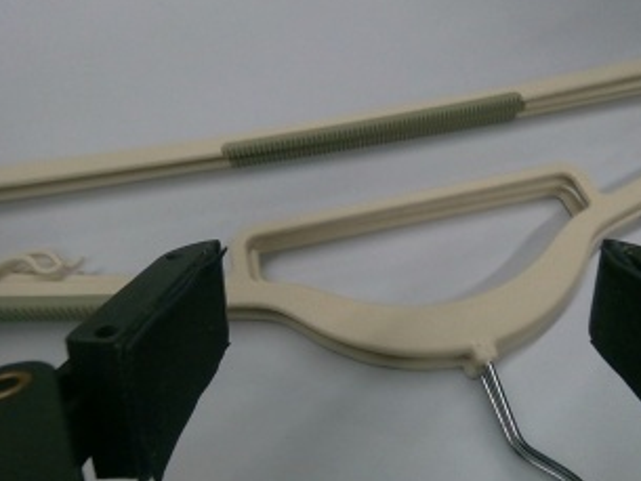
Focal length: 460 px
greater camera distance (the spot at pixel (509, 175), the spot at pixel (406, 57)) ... spot at pixel (406, 57)
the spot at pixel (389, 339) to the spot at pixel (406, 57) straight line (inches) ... 7.2
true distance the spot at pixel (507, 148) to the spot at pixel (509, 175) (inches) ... 1.0
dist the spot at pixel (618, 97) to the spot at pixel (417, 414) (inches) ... 8.4
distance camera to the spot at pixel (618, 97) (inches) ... 9.4
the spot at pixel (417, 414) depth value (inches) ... 6.0
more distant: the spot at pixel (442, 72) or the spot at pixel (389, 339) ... spot at pixel (442, 72)
